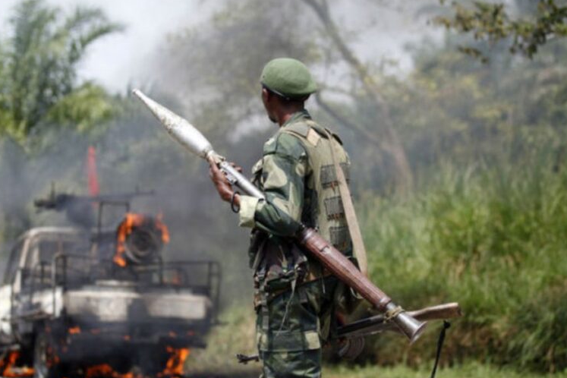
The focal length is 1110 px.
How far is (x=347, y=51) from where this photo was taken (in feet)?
68.7

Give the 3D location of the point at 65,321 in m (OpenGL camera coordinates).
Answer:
(-2.15, -1.31, -10.86)

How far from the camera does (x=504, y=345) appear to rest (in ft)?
37.1

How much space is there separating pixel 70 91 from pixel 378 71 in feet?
21.6

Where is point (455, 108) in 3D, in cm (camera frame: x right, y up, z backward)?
(351, 165, -2277)

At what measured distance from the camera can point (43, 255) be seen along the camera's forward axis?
1270cm

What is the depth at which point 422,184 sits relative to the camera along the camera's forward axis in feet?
49.7

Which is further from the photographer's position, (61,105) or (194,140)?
(61,105)

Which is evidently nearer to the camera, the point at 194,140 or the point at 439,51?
the point at 194,140

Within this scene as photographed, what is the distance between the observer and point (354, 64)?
21.1 metres

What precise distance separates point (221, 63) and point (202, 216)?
20.6 ft

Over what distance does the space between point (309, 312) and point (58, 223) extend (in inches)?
561

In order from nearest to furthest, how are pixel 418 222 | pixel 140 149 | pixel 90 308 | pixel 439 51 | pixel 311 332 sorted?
pixel 311 332 → pixel 90 308 → pixel 418 222 → pixel 140 149 → pixel 439 51

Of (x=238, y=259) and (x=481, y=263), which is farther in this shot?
(x=238, y=259)

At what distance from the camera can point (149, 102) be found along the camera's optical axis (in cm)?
473

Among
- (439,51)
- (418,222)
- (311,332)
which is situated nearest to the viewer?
(311,332)

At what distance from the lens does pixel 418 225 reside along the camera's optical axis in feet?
44.9

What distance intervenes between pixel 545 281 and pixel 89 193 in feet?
29.4

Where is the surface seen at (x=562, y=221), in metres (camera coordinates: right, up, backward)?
(3.01, -0.35, -12.06)

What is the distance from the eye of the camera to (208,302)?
1142cm

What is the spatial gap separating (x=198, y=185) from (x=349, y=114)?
7.10m

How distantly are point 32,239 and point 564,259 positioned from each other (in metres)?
5.96

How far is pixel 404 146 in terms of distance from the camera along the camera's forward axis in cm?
2125
